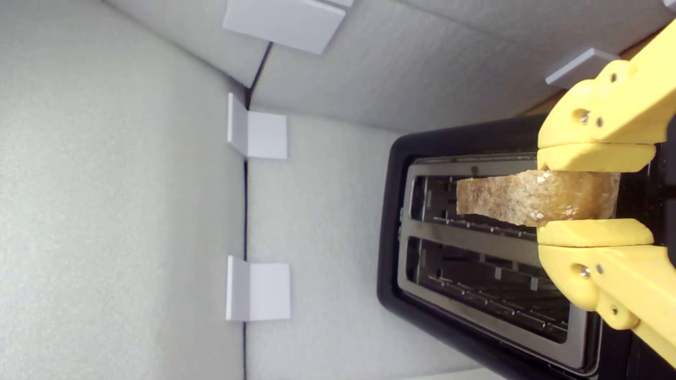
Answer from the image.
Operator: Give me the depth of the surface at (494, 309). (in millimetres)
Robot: 375 mm
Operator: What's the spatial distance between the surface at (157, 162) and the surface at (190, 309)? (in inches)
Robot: 6 in
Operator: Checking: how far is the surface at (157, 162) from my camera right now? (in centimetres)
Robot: 39 cm
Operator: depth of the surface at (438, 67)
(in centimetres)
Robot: 52 cm
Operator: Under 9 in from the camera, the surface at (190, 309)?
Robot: no
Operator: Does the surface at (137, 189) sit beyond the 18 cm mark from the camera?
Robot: yes
